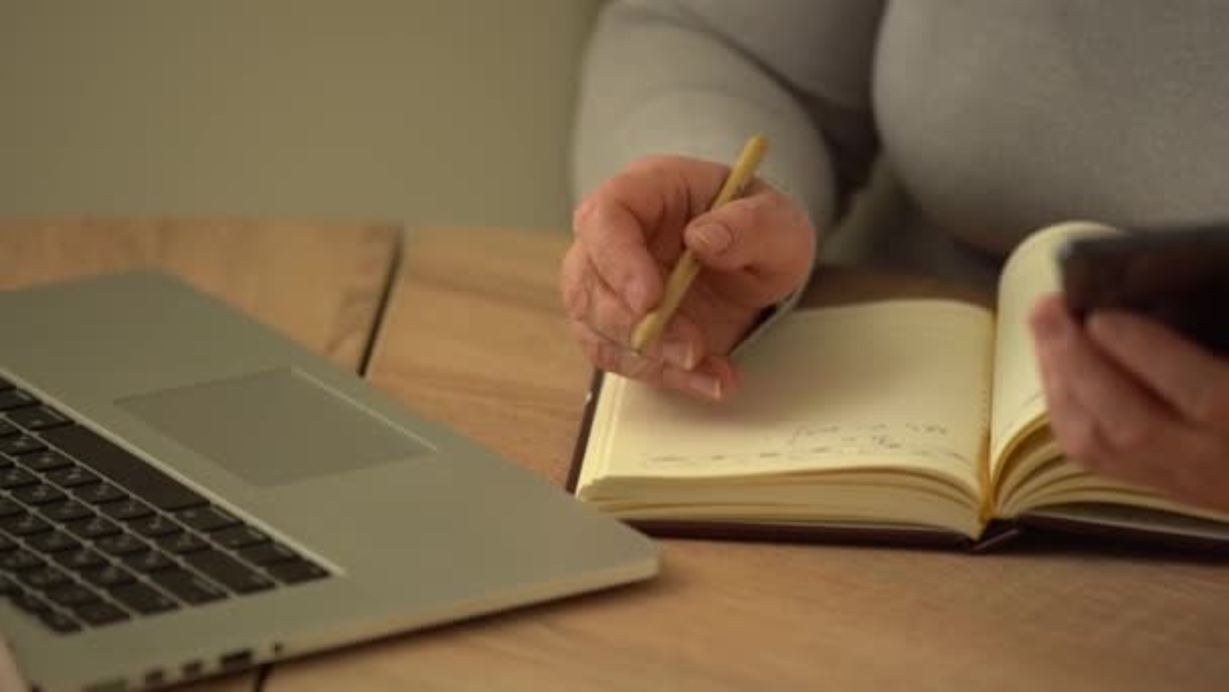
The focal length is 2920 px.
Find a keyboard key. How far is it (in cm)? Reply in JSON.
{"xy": [124, 468], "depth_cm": 96.1}
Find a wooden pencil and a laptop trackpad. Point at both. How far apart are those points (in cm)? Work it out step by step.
Wooden pencil: at (688, 257), depth: about 103.3 cm
Laptop trackpad: at (273, 425), depth: about 100.6 cm
Gap across the image: about 15.5 cm
Depth gap = 103.3 - 100.6 = 2.7 cm
Distance = sqrt(gap across the image^2 + depth gap^2) = sqrt(15.5^2 + 2.7^2) = 15.7 cm
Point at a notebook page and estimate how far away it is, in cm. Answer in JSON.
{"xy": [823, 401], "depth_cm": 104.1}
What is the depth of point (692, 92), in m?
1.26
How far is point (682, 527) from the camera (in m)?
0.98
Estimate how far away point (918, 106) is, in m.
1.24
